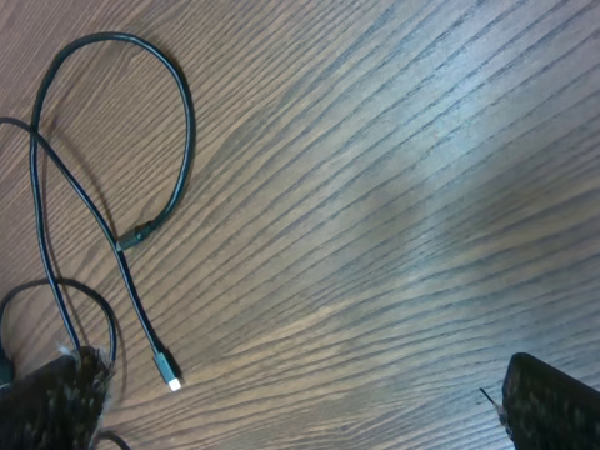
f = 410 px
Q: Compare the depth of the surface at column 181, row 366 and the surface at column 358, row 75; which is closer to the camera? Answer in a sentence.
A: It looks like the surface at column 358, row 75 is nearer.
Q: The surface at column 221, row 410: more than 20 cm from the lens or not?
A: Yes.
Q: Give me the range from the camera to the surface at column 136, row 153. Use centimetres. Answer in a sentence.
A: It's about 28.2 cm away.
Q: The surface at column 84, row 211 — depth? Use centimetres. Tell me briefly.
A: Depth: 31.5 cm.
Q: Depth of the surface at column 171, row 423 from the viewer? Use centimetres. Tell me briefly.
A: Close to 32.0 cm.
